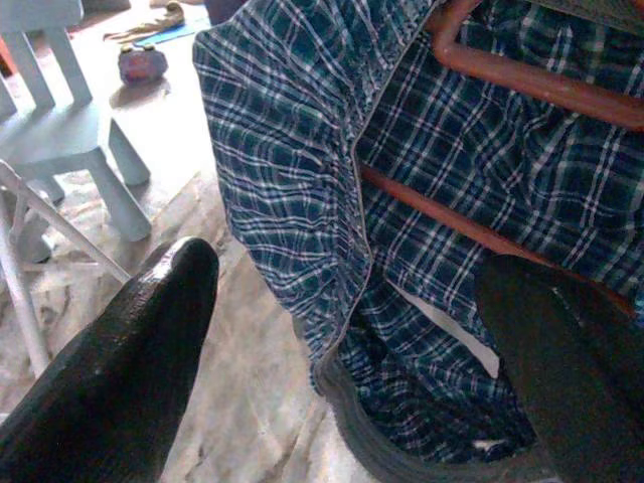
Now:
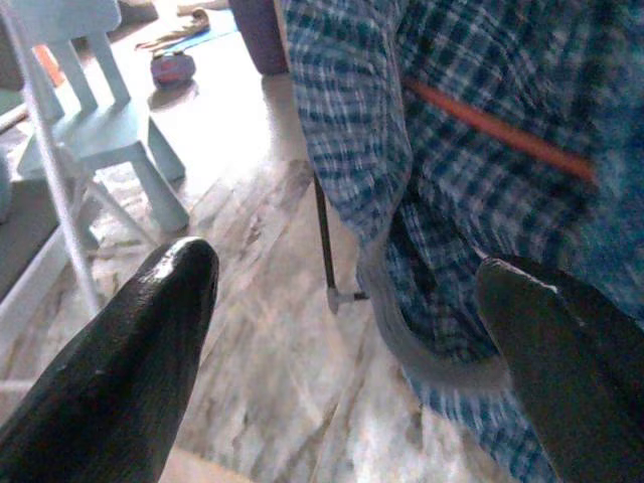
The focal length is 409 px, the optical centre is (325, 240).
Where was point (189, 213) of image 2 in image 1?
[152, 223]
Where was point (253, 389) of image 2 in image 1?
[210, 419]
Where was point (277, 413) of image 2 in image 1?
[234, 445]
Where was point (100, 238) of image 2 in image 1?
[52, 246]
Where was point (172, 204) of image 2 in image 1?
[133, 213]
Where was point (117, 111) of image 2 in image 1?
[76, 111]
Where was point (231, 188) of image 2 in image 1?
[198, 198]
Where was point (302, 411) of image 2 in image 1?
[261, 443]
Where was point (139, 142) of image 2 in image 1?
[99, 148]
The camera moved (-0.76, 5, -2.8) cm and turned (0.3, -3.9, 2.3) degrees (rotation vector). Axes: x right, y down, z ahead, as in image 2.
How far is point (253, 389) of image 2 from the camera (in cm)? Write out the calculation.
Same point in image 1: (210, 419)
Lens distortion: small
Corrected for the turn = (210, 419) rotated by (-0.3, 3.9, -2.3) degrees = (246, 423)
Parallax in y = 423 - 389 = 34 px
Pixels from centre = 423 - 240 = 183 px
Depth = (focal length * move down - pixels from centre * move ahead) / parallax = (409 * 5 - 183 * (-2.8)) / 34 = (2045 - (-512.4)) / 34 = 2557.4 / 34 = 75.2 cm
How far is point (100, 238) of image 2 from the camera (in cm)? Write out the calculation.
Same point in image 1: (52, 246)
Lens distortion: small
Corrected for the turn = (52, 246) rotated by (-0.3, 3.9, -2.3) degrees = (91, 258)
Parallax in y = 258 - 238 = 20 px
Pixels from centre = 258 - 240 = 18 px
Depth = (focal length * move down - pixels from centre * move ahead) / parallax = (409 * 5 - 18 * (-2.8)) / 20 = (2045 - (-50.4)) / 20 = 2095.4 / 20 = 104.8 cm
